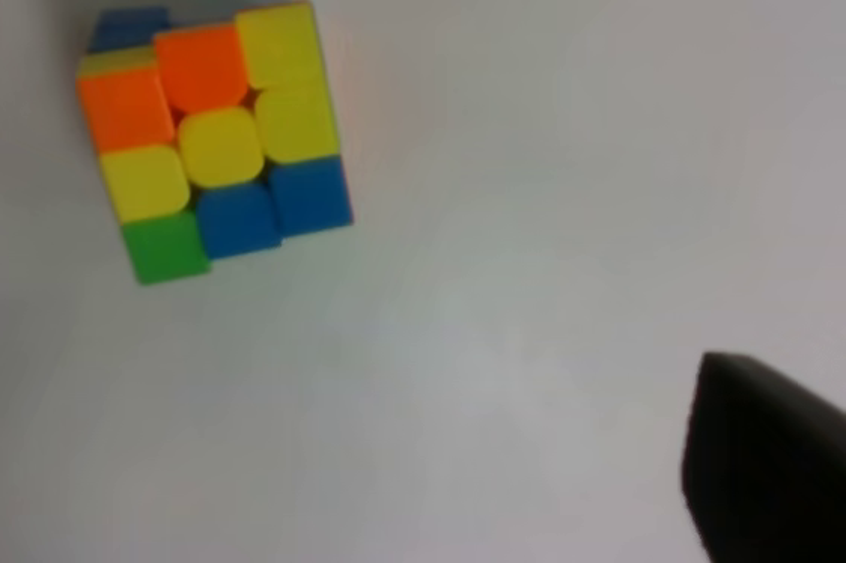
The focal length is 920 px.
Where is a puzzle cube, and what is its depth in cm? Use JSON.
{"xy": [217, 142], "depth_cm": 21.4}
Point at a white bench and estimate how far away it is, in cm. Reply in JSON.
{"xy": [560, 142], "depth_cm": 28.7}
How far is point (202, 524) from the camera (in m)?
0.304
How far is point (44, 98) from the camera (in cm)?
25.7
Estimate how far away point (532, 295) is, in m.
0.301
